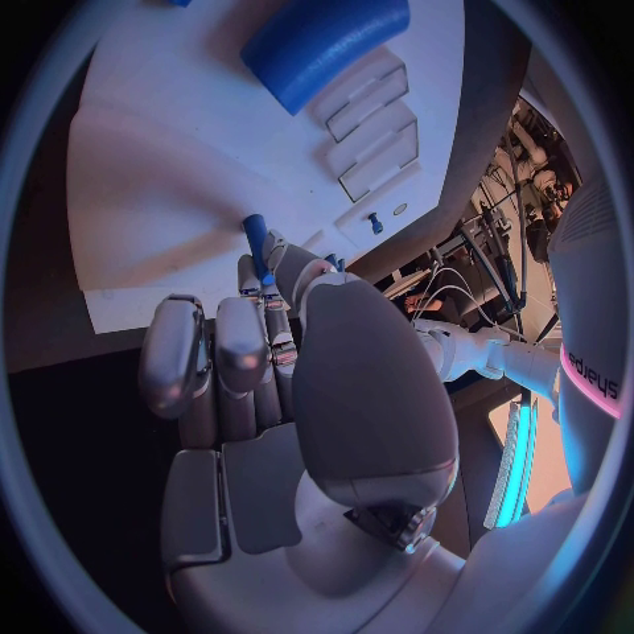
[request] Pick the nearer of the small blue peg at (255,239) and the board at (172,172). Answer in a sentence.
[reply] Of the small blue peg at (255,239) and the board at (172,172), the one in front from the camera's view is the board.
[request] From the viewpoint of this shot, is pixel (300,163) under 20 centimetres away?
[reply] Yes
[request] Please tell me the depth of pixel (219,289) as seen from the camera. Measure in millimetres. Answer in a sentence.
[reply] Pixel (219,289) sits 209 millimetres from the camera.
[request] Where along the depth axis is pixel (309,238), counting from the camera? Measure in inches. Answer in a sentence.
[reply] Pixel (309,238) is at a depth of 8.0 inches.
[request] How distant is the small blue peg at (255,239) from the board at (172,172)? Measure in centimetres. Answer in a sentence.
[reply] The distance separating the board at (172,172) and the small blue peg at (255,239) is roughly 6.6 centimetres.
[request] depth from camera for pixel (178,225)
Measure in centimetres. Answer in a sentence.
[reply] The camera is separated from pixel (178,225) by 10.2 centimetres.
